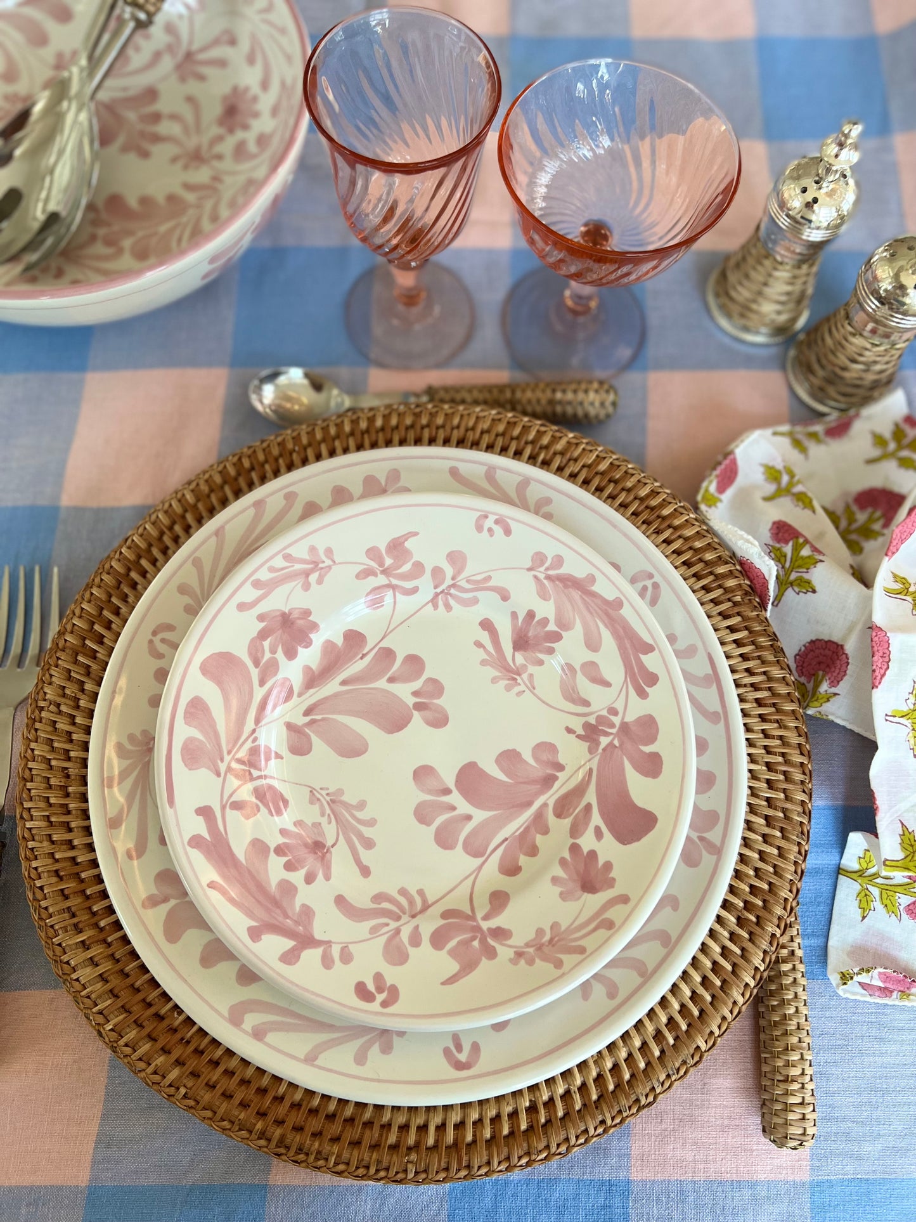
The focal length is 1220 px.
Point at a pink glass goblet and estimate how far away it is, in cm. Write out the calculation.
Position in the image: (606, 204)
Opposite edges: (554, 370), (648, 67)
Span in the image = sqrt((648 - 554)^2 + (370 - 67)^2) = 317 px
Physical span ≈ 13.9 cm
Distance = focal length * physical span / span in the image = 1220 * 13.9 / 317 = 53.5 cm
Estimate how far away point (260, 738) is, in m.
0.468
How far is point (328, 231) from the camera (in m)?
0.626
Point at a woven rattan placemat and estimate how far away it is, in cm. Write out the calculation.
Position in the image: (373, 1125)
Opposite edges: (31, 900), (806, 784)
Span in the image = sqrt((806 - 31)^2 + (900 - 784)^2) = 784 px
Physical span ≈ 28.9 cm
Distance = focal length * physical span / span in the image = 1220 * 28.9 / 784 = 45.0 cm
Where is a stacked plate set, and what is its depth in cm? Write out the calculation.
Position in the image: (416, 773)
Opposite edges: (196, 1018), (640, 534)
Span in the image = sqrt((640 - 196)^2 + (1018 - 534)^2) = 657 px
Physical span ≈ 24.8 cm
Distance = focal length * physical span / span in the image = 1220 * 24.8 / 657 = 46.1 cm
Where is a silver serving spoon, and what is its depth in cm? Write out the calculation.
Position in the image: (329, 399)
Opposite edges: (248, 395), (615, 399)
Span in the image = sqrt((615 - 248)^2 + (399 - 395)^2) = 367 px
Physical span ≈ 17.1 cm
Distance = focal length * physical span / span in the image = 1220 * 17.1 / 367 = 56.8 cm
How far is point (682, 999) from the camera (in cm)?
43.9
